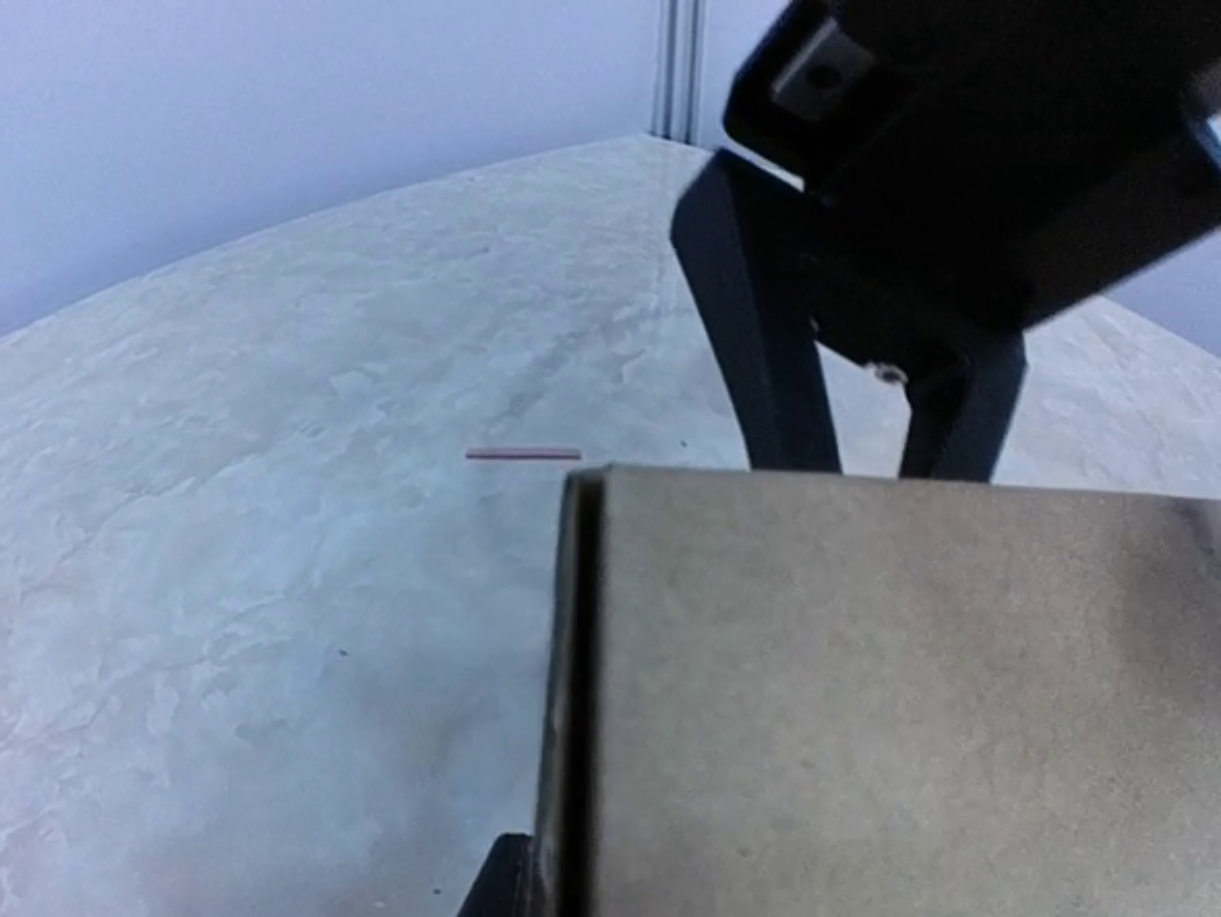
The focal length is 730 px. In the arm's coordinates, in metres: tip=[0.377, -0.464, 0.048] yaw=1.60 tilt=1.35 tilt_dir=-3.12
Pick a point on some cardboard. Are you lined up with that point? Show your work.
Cardboard: at (882, 735)
Where the gripper would land, going straight down: (570, 859)
Offset right in the image ≈ 0.018 m
Offset up in the image ≈ -0.019 m, after correcting for the viewing angle (in raw pixels, the point is above the landing spot)
Image right, in the arm's axes = (cos(yaw), sin(yaw)) = (cos(1.60), sin(1.60)) = (-0.029, 1.000)
Image up, in the arm's axes = (-sin(yaw), cos(yaw)) = (-1.000, -0.029)
Move = offset right * image right + offset up * image up = 0.018 * (-0.029, 1.000) + (-0.019) * (-1.000, -0.029) = (0.018, 0.019) m
Goal = tip + move = (0.377, -0.464) + (0.018, 0.019) = (0.395, -0.445) m
Distance to move = sqrt(0.018^2 + 0.019^2) = 0.026 m
Lined up (within 0.02 m)? 0.026 >= 0.02, so no
